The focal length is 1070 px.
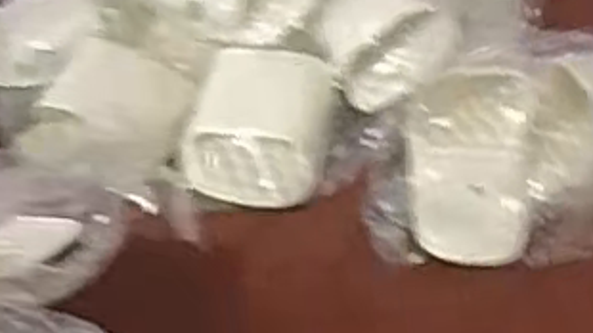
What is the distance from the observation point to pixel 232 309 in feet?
2.46

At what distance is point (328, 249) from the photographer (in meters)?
0.77

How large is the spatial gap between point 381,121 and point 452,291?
14.4 cm

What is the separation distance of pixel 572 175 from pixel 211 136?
274 millimetres

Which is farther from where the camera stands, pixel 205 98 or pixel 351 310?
pixel 205 98

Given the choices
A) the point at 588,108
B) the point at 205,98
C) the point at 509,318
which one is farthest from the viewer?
the point at 205,98

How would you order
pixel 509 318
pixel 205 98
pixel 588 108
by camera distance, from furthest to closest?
pixel 205 98 → pixel 588 108 → pixel 509 318

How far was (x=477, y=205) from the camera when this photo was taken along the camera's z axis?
0.76m

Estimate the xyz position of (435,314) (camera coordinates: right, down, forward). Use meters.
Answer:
(0.095, 0.102, 0.736)

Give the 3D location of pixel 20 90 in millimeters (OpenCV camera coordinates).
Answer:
(-223, -62, 884)

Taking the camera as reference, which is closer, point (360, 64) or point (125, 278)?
point (125, 278)

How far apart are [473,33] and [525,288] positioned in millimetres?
197

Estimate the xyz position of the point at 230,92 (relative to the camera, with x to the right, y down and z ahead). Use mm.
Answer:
(-54, -60, 881)

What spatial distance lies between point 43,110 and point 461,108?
12.90 inches

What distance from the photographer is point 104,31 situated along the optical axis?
86.7 cm

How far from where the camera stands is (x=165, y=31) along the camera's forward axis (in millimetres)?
920

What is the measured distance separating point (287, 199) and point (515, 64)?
7.88 inches

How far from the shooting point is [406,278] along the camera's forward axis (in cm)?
75.0

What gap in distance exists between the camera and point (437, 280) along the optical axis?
29.50 inches

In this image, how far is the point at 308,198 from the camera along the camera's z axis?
79.6 centimetres

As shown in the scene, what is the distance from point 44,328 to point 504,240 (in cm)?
31.8

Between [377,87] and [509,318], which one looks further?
[377,87]

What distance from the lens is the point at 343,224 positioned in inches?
30.29
